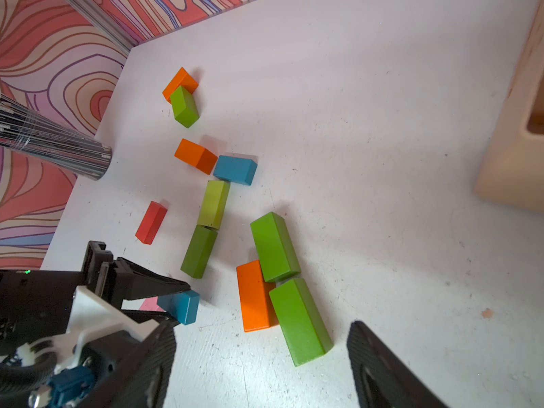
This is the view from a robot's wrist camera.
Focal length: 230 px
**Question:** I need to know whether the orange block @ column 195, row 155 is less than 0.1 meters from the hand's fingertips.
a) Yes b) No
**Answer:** b) No

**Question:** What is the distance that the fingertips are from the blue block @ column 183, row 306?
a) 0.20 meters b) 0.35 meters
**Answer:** a) 0.20 meters

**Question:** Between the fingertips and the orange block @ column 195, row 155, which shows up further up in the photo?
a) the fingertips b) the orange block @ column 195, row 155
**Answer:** b) the orange block @ column 195, row 155

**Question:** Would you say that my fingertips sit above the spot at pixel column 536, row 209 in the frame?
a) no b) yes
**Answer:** a) no

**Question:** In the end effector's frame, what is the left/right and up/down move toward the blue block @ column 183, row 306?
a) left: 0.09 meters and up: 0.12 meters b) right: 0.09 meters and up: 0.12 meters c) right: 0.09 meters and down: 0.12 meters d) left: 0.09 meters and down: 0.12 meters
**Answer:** d) left: 0.09 meters and down: 0.12 meters

